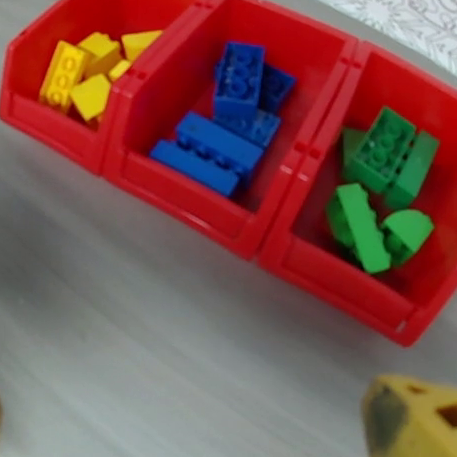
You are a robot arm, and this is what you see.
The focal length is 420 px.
Along the gripper's pointing direction, would the blue lego @ 223,181 lie beyond a 40 cm advance? Write 1 for yes and 0 for no.
0

Along the gripper's pointing direction, would the yellow brick @ 90,94 lie beyond a 61 cm advance? Write 1 for yes and 0 for no.
0

Along the gripper's pointing direction, would the green studded plastic brick @ 373,166 lie beyond a 10 cm advance? Write 1 for yes and 0 for no.
1

Right or left: which way to slide the gripper toward the yellow brick @ 90,94?
left

